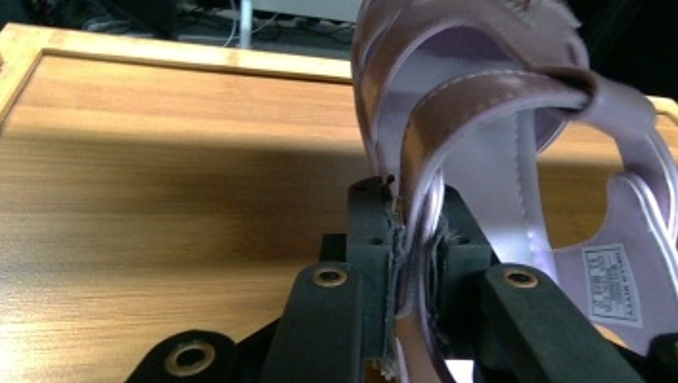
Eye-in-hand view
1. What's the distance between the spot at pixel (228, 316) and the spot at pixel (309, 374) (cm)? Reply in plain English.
The spot at pixel (309, 374) lies at a distance from the spot at pixel (228, 316) of about 9.2 centimeters.
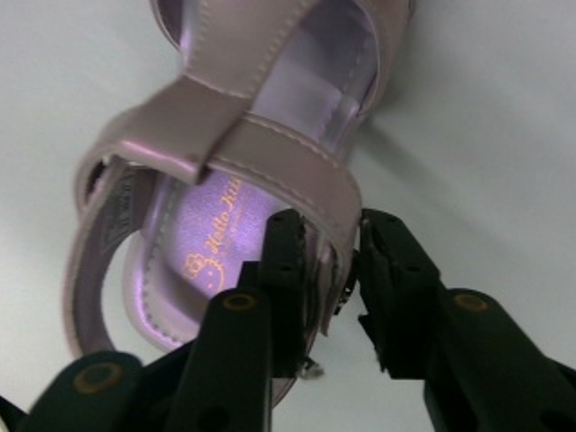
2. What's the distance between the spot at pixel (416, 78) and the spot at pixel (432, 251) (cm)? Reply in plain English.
The spot at pixel (432, 251) lies at a distance from the spot at pixel (416, 78) of about 5.8 centimeters.
